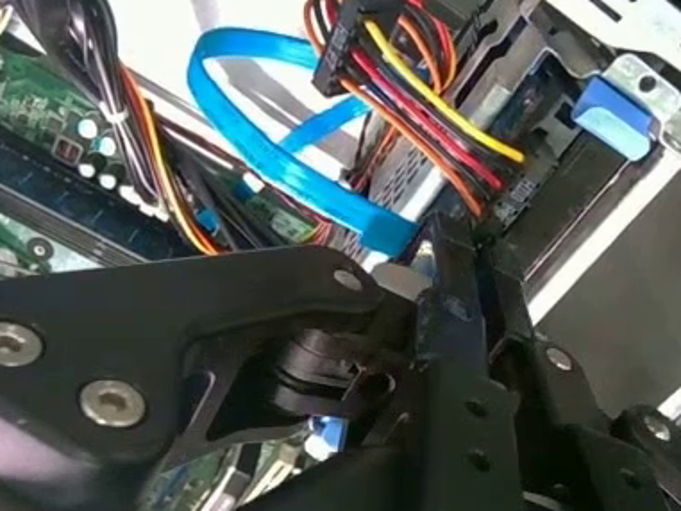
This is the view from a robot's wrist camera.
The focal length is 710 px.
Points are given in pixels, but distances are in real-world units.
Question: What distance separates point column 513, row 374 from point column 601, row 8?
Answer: Around 0.067 m, point to point.

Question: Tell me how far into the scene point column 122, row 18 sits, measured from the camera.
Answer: 0.304 m.

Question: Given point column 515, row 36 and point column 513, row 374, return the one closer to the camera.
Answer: That would be point column 513, row 374.

